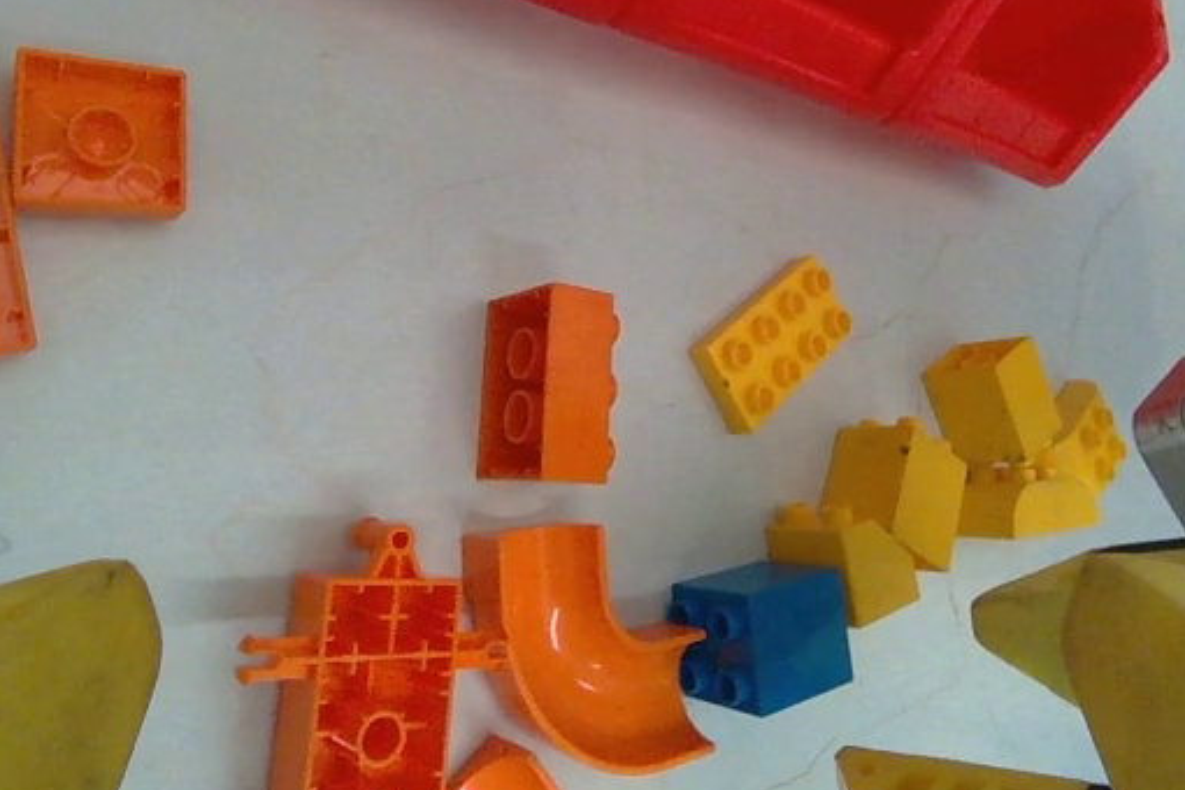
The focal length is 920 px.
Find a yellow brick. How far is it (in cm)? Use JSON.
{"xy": [988, 384], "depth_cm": 33.6}
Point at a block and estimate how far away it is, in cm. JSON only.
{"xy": [770, 347], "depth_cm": 29.6}
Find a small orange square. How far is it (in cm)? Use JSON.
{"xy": [98, 126], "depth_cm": 19.1}
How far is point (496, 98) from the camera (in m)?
0.261
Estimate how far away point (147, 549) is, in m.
0.189
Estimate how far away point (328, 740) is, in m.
0.188
